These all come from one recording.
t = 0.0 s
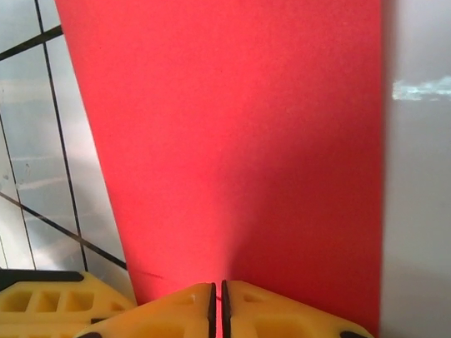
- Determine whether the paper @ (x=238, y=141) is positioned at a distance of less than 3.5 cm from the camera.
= Nope.
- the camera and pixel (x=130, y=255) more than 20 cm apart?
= Nope.
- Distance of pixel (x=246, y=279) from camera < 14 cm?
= Yep.
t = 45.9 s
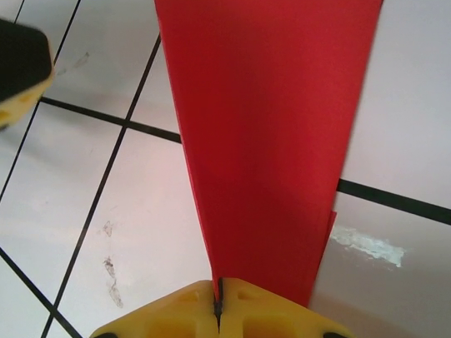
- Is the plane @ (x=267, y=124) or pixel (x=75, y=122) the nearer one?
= plane @ (x=267, y=124)
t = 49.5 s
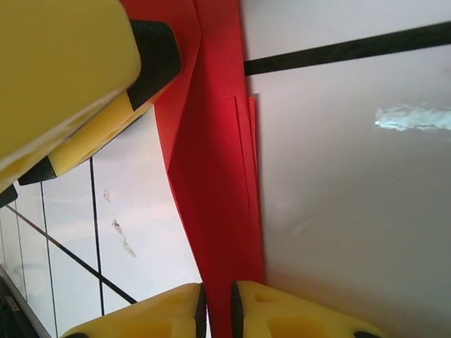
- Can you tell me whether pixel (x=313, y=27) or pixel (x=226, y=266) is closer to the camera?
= pixel (x=313, y=27)
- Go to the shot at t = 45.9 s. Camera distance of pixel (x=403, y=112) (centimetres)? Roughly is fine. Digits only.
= 10
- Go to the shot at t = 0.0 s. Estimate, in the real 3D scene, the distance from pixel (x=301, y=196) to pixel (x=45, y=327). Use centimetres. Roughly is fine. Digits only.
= 11
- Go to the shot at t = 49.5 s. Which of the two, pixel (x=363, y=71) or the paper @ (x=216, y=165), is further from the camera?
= paper @ (x=216, y=165)
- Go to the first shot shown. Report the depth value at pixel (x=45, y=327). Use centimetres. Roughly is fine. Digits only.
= 12
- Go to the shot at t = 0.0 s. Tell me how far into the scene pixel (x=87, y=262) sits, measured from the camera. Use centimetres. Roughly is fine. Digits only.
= 17
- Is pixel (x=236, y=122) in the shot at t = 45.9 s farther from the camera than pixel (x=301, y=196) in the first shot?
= Yep.
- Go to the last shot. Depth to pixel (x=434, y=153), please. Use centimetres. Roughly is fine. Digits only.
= 6
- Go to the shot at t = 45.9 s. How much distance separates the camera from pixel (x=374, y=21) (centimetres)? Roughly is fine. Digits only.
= 11
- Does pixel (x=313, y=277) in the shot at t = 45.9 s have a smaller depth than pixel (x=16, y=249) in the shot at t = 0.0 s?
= Yep.
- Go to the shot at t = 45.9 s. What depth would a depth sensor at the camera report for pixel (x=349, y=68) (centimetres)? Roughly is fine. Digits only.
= 11
